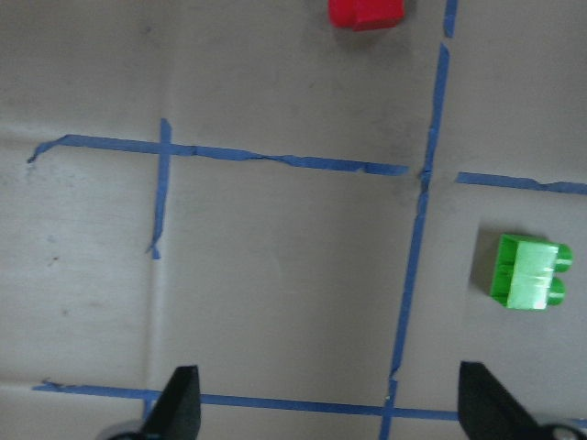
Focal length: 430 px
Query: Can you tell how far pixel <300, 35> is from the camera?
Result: 14.5 inches
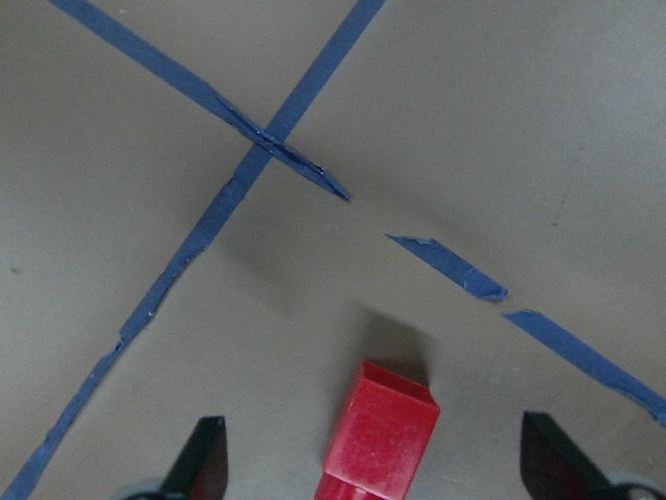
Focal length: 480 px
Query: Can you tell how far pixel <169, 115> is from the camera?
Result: 8.4 inches
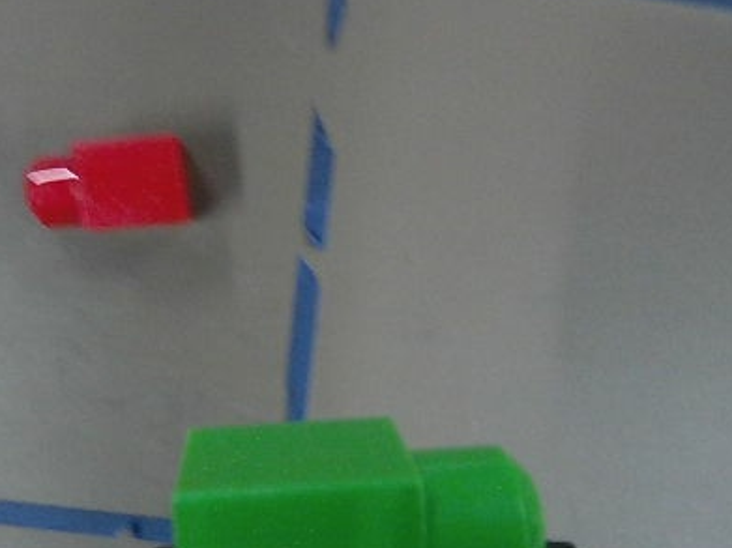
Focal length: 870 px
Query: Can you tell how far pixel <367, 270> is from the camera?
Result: 13.7 inches
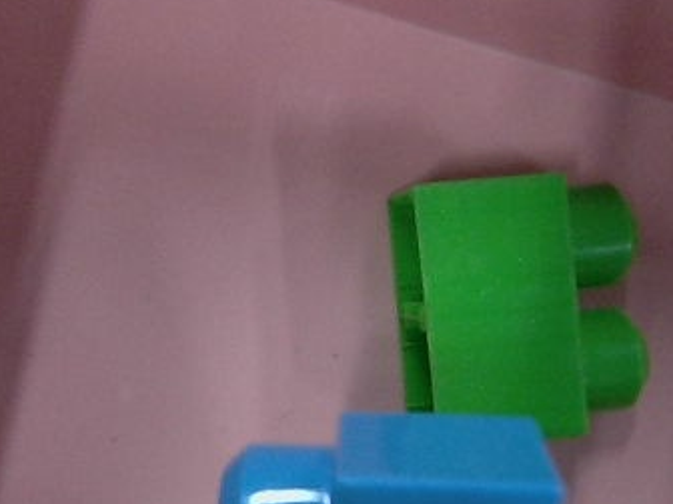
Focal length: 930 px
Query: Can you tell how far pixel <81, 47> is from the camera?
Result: 9.6 inches
